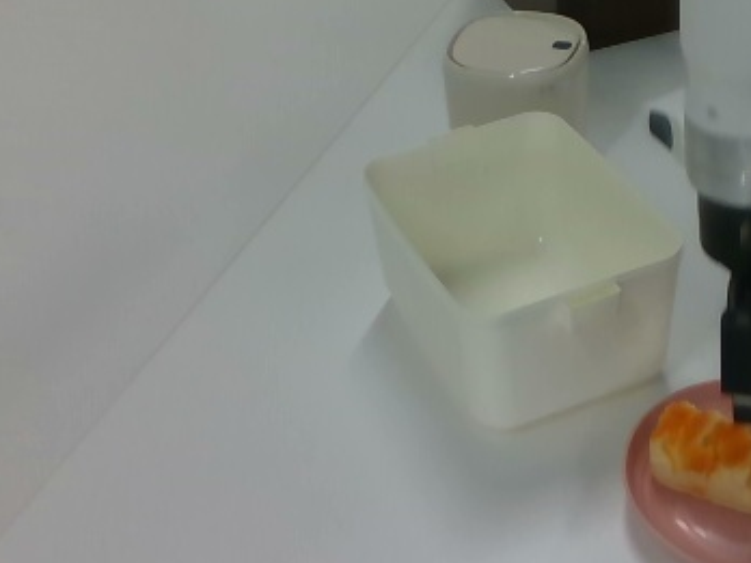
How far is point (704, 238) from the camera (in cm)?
83.1
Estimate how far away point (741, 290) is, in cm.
82.6
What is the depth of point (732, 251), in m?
0.812
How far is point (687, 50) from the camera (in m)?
0.754
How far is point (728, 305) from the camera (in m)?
0.848
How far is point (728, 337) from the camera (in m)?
0.810
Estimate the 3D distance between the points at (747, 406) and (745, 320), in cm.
8.1
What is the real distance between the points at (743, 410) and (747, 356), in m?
0.064
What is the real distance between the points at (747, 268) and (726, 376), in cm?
6.9
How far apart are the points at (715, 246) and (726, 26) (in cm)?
16.0
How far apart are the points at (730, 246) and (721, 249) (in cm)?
0.8
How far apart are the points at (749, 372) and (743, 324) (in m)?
0.045
